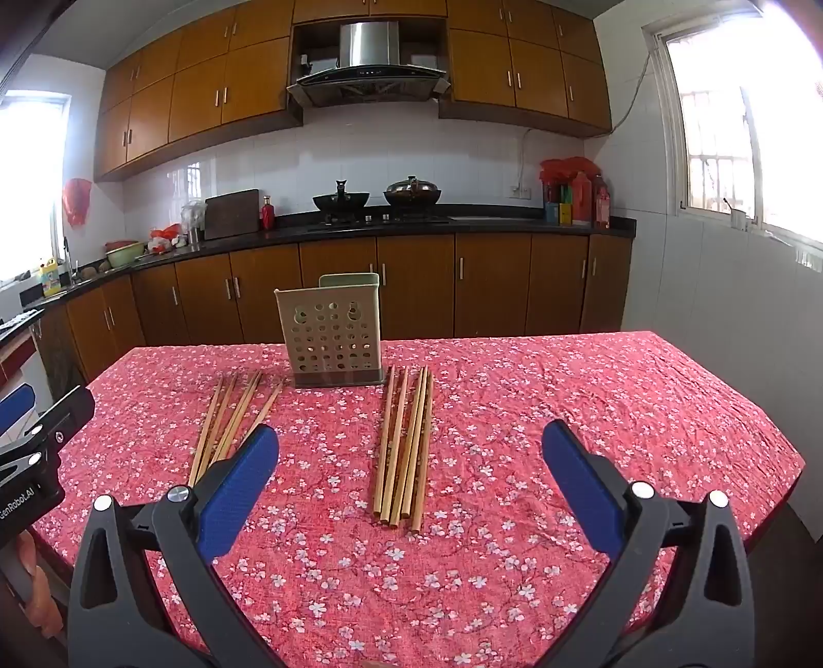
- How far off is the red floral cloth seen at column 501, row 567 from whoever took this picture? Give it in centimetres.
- The camera is 18.1 cm from the red floral cloth seen at column 501, row 567.
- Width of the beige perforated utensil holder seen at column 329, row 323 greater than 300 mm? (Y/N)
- N.
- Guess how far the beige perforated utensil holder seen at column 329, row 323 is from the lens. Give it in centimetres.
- Somewhere near 38.6 cm.
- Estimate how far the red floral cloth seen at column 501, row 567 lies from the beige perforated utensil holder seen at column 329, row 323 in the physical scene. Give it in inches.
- ~12.7 in
